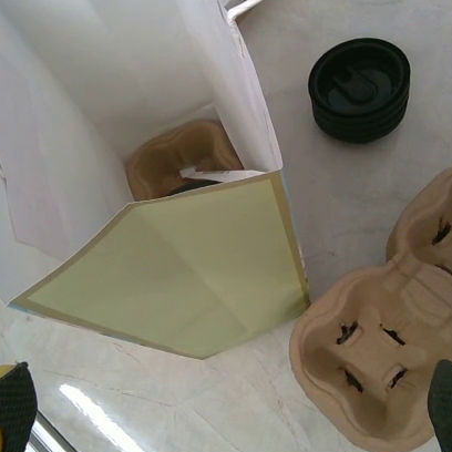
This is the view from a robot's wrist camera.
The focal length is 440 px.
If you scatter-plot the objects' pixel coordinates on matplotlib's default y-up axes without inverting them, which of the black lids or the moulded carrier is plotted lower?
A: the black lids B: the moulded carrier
A
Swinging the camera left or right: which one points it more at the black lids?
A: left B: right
B
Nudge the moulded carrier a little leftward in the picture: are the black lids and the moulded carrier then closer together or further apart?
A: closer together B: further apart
B
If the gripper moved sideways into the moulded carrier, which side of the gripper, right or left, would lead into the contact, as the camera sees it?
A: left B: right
A
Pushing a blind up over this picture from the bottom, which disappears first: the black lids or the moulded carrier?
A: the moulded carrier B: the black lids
A
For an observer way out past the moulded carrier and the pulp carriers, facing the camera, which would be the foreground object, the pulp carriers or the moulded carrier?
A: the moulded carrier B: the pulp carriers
A
